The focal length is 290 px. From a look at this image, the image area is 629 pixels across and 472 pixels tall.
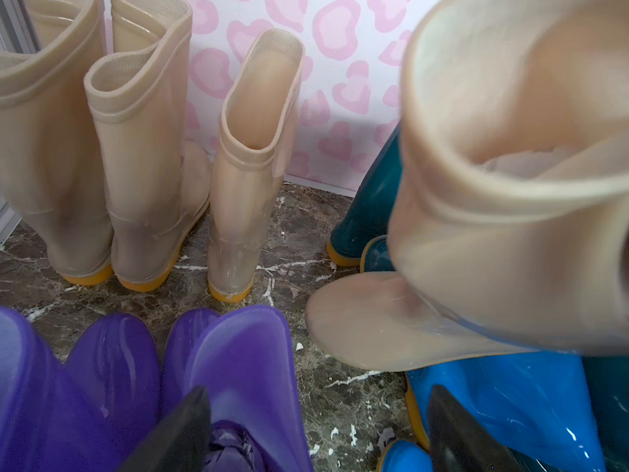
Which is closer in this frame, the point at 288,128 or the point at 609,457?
the point at 288,128

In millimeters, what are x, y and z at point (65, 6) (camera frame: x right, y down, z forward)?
(-172, -149, 204)

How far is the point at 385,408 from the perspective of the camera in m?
0.390

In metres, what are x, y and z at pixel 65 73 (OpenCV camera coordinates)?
(-0.153, -0.094, 0.181)

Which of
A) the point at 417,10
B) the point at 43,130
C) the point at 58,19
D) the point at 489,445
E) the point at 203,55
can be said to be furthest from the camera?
the point at 203,55

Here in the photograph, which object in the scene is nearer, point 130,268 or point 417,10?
point 130,268

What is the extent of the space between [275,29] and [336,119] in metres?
0.250

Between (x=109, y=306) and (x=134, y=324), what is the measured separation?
0.212ft

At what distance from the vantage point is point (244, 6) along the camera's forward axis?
0.390 meters

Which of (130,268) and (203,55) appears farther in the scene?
(203,55)

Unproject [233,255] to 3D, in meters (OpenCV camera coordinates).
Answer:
(-0.087, 0.019, 0.315)

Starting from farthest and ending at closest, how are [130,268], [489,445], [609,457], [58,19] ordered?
[130,268] > [609,457] > [58,19] > [489,445]

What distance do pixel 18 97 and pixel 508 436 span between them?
45.4cm

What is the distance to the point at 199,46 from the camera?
16.77 inches

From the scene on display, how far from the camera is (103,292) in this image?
14.32 inches

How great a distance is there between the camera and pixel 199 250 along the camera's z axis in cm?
43.3

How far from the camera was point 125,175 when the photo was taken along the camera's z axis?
0.704ft

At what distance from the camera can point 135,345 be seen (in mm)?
310

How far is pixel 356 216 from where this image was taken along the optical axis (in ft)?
1.337

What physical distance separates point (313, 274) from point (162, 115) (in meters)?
0.309

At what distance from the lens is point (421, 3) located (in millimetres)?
389

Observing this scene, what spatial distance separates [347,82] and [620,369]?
0.445m

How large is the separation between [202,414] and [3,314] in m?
0.077
